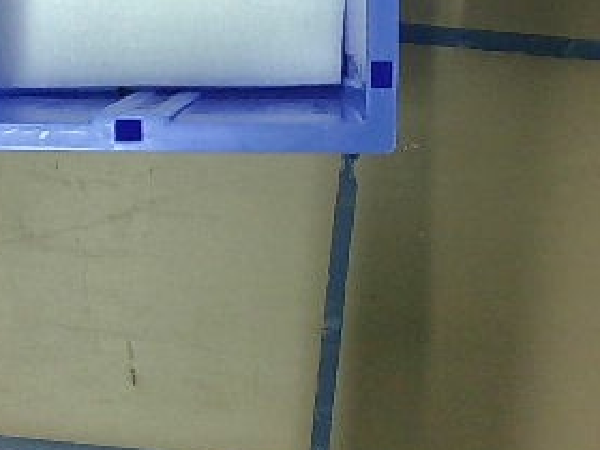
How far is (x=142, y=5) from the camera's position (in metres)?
0.463

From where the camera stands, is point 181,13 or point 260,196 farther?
point 260,196

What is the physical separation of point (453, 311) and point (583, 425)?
9.3cm

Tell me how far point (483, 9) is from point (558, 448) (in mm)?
236

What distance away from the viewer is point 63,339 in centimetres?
53.1

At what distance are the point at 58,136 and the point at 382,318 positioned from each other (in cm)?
21.7

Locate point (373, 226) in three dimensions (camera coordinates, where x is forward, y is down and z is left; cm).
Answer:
(51.7, 0.0, -3.8)

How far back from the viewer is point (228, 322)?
52.9 centimetres

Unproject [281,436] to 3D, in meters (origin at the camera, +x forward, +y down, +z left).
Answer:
(0.542, 0.112, 0.010)

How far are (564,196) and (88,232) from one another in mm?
247

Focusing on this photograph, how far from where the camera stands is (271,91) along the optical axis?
1.590 ft

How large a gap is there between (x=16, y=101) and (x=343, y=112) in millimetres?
154

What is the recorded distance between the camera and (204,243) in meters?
0.519

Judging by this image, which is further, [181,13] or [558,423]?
[558,423]

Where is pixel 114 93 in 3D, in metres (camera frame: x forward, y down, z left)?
(0.475, -0.064, 0.090)

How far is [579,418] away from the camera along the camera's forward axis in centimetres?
54.0

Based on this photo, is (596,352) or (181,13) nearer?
(181,13)

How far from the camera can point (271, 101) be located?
459 millimetres

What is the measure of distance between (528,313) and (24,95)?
0.280 meters

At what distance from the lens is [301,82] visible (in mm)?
477

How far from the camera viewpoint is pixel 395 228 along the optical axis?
518 millimetres
